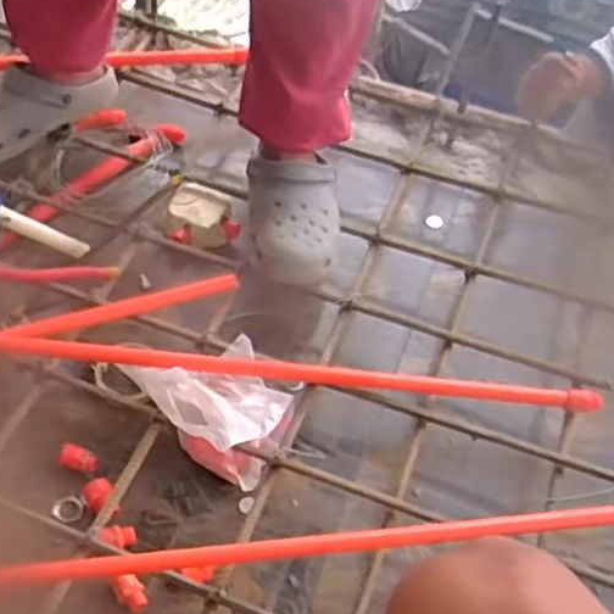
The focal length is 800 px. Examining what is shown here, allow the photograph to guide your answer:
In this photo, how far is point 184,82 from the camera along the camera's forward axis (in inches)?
55.88

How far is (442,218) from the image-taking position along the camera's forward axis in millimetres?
1299

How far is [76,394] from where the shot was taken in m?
0.991

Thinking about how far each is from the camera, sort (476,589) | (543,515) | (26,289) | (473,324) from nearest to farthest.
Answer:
(476,589) → (543,515) → (26,289) → (473,324)

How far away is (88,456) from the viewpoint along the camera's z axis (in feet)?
3.032

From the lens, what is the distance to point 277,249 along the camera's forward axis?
41.52 inches

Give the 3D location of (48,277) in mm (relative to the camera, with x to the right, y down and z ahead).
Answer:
(-337, -39, 1024)

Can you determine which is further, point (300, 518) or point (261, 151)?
point (261, 151)

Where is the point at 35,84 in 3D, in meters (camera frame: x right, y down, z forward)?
(-0.390, -0.316, 1.157)

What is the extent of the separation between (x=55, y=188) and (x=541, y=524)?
0.803 m

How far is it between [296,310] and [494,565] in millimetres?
712

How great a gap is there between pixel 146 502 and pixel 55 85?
0.621m

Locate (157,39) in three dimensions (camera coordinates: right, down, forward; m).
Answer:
(-0.262, -0.455, 1.425)

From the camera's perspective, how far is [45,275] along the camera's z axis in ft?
3.355

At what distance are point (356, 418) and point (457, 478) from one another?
149mm

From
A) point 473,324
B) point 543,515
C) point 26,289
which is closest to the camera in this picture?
point 543,515

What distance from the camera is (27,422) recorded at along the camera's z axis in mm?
963

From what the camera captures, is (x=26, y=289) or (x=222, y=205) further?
(x=222, y=205)

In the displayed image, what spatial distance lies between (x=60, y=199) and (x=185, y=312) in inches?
9.84

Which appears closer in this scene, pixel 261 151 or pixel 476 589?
pixel 476 589

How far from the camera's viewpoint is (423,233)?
4.289 ft

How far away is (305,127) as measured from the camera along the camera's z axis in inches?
44.25

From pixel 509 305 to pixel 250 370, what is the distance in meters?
0.488
